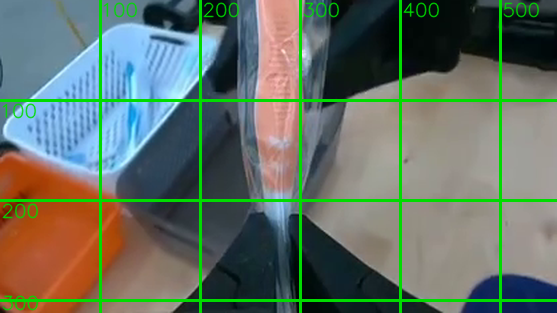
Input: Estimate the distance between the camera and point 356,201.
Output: 40.5 cm.
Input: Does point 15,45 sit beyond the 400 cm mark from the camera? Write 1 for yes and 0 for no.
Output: 0
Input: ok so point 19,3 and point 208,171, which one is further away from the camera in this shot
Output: Point 19,3.
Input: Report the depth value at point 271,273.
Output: 7.4 cm.
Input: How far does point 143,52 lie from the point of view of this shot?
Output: 49.0 cm.
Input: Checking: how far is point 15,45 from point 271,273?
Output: 252.4 cm.
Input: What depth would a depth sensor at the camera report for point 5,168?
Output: 39.0 cm.
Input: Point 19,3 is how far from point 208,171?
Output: 261.5 cm.
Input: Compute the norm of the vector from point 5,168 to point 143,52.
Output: 19.5 cm.
